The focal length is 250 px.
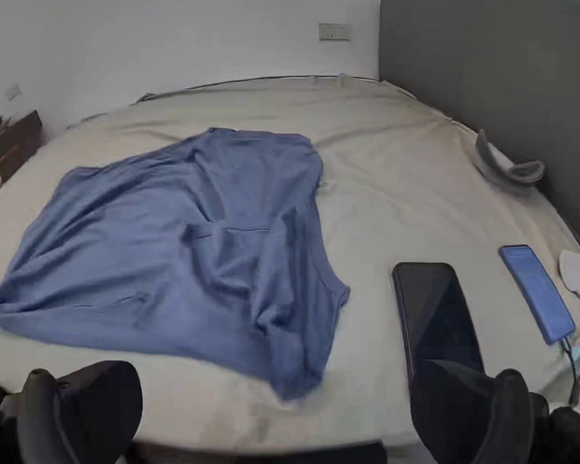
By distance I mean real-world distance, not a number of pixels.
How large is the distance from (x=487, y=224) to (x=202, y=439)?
456 millimetres

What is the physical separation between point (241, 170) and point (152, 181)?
0.180 m

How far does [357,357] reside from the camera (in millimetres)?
197

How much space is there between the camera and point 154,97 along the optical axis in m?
1.141

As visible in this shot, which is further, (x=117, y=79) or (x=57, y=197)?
(x=117, y=79)

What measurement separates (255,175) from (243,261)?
0.185 meters

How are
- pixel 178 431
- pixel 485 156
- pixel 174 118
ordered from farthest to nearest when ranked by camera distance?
pixel 174 118, pixel 485 156, pixel 178 431

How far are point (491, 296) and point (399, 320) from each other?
0.133 m

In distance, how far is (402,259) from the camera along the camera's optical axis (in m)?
0.280

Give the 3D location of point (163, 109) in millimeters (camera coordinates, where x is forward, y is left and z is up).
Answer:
(865, 507, 515)

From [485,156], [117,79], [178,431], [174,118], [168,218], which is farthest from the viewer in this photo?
[117,79]

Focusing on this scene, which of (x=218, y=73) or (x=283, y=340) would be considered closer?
(x=283, y=340)

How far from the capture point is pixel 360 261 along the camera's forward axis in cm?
27.9

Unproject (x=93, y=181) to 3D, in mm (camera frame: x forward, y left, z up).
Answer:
(470, 466, 129)

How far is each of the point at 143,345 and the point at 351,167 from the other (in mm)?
406

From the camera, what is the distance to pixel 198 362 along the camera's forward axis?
19.1cm

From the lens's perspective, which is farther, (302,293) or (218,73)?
(218,73)

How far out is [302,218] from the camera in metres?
0.322

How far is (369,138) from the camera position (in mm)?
526

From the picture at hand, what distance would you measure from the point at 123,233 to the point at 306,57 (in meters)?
1.307

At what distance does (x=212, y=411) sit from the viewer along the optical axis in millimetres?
160

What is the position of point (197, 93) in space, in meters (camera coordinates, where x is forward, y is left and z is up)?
(1.019, 0.424, 0.662)

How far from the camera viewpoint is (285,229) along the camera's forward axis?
11.09 inches
